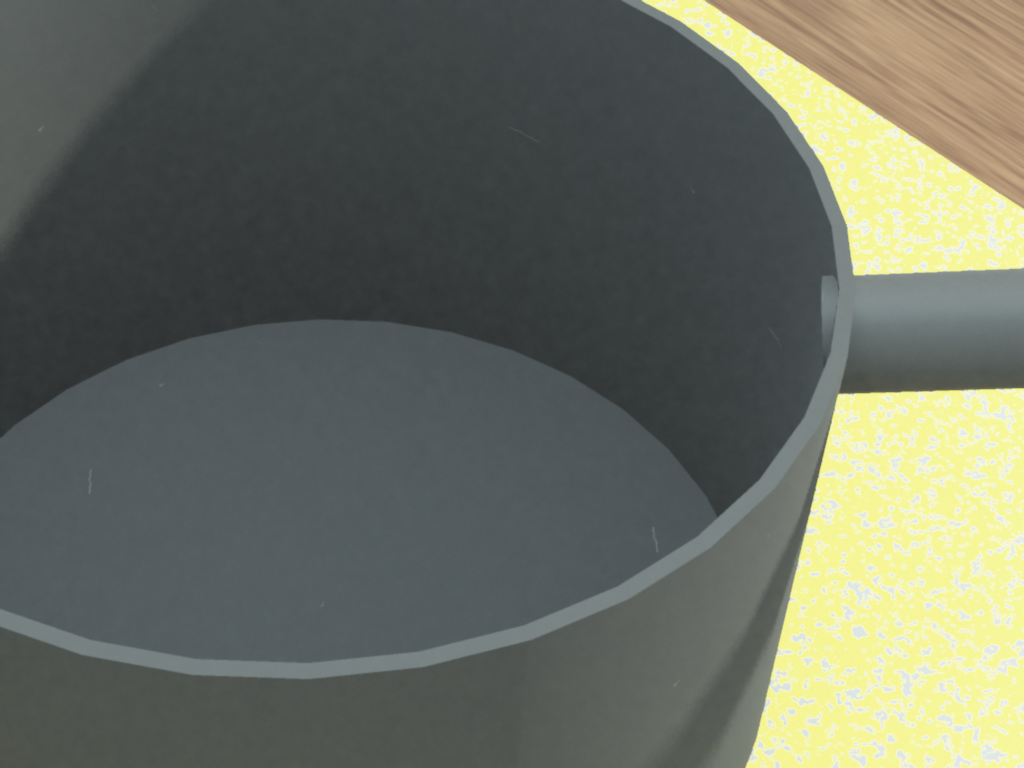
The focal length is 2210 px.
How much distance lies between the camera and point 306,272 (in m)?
0.536

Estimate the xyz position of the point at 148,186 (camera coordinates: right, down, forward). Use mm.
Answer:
(-83, -45, 504)

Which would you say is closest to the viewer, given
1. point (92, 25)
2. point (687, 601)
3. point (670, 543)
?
point (687, 601)

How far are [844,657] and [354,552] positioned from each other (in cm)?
11.1

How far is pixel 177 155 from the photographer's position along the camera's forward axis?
19.77 inches

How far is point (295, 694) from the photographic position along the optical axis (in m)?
0.336

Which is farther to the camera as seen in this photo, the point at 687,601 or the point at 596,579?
the point at 596,579

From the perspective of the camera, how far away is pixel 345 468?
1.681 ft

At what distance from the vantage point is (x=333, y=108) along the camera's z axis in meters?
0.502

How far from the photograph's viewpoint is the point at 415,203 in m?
0.519

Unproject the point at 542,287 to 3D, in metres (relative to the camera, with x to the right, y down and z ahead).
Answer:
(0.007, -0.023, 0.522)

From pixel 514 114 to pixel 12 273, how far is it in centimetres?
11.8

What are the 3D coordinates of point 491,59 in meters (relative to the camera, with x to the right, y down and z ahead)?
(-0.005, -0.071, 0.485)

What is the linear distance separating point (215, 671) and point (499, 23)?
19.4 centimetres

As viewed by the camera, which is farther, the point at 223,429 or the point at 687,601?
the point at 223,429

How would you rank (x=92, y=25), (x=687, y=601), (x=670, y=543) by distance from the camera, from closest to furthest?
(x=687, y=601) < (x=92, y=25) < (x=670, y=543)

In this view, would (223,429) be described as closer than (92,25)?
No

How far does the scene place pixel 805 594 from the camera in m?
0.496

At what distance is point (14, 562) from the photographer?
48.9 centimetres

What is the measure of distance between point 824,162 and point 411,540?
0.586 feet

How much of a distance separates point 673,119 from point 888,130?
0.545 ft

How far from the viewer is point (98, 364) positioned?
529 millimetres

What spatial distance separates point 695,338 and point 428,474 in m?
0.071
